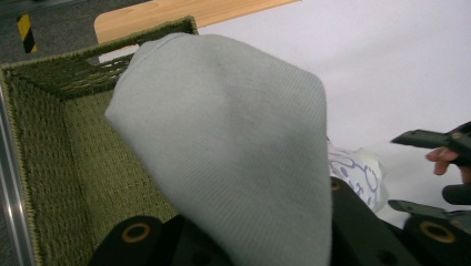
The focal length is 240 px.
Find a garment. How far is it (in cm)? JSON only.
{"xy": [239, 166], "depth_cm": 6.2}
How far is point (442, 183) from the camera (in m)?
0.437
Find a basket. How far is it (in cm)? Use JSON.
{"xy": [67, 144], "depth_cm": 39.8}
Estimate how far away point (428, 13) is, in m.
0.485
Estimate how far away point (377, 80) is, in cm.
45.9
